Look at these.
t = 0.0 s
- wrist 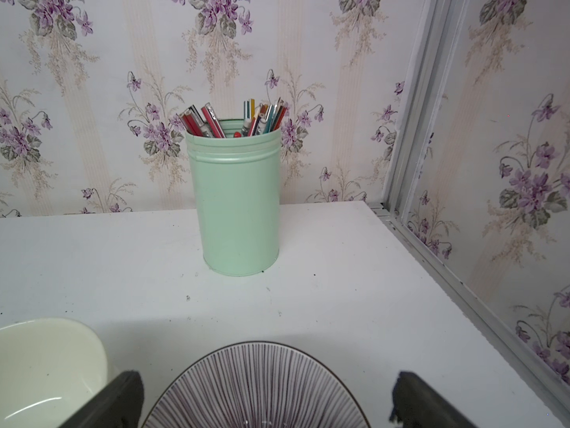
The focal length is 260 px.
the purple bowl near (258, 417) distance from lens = 16.7 cm
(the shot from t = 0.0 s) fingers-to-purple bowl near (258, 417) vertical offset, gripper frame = Down by 8.2 cm
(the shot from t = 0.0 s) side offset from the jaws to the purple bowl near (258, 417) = Left by 0.3 cm
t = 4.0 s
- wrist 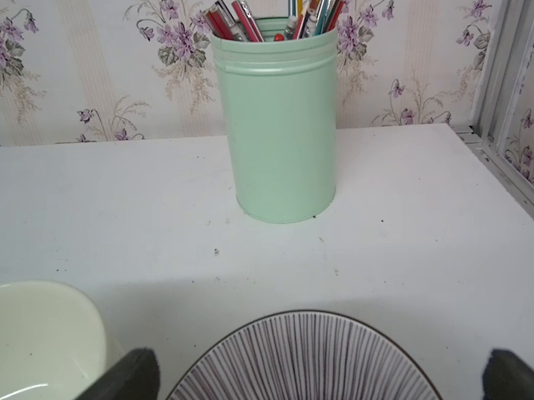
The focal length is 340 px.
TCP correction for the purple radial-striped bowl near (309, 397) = Left by 0.3 cm, down by 7.6 cm
